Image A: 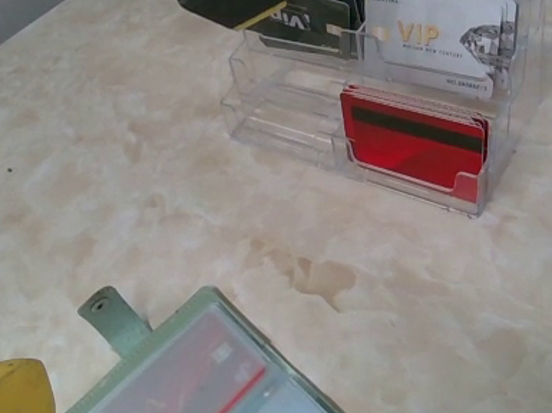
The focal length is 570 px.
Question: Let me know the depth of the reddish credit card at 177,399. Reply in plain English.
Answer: Approximately 302 mm.

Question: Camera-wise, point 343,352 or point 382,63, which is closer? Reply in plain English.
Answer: point 343,352

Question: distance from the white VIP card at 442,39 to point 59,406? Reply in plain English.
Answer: Somewhere around 298 mm.

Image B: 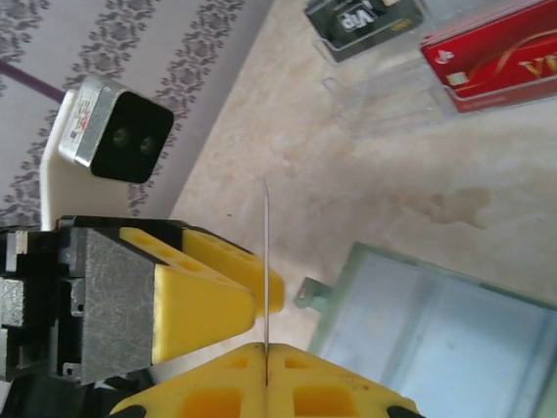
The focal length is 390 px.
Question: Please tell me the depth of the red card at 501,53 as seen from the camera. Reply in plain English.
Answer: I'd say 231 mm.

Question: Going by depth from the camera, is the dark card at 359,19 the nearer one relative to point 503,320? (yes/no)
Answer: no

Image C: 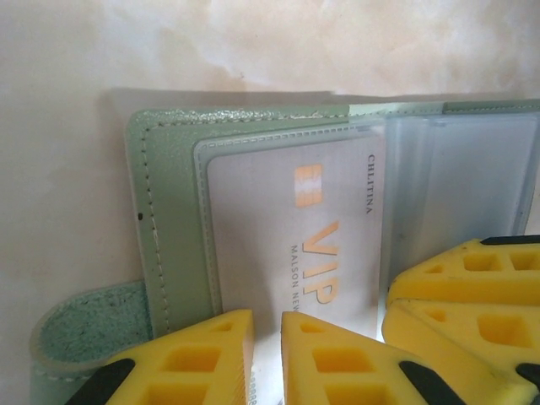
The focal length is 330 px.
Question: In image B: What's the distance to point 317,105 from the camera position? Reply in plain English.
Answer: Point 317,105 sits about 439 mm away.

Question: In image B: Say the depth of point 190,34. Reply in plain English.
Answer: Point 190,34 sits about 701 mm away.

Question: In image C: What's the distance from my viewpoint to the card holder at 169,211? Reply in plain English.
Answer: It's 77 mm away.

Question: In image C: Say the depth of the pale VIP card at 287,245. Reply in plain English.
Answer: 92 mm, roughly.

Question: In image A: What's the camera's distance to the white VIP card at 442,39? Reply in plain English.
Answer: Around 311 mm.

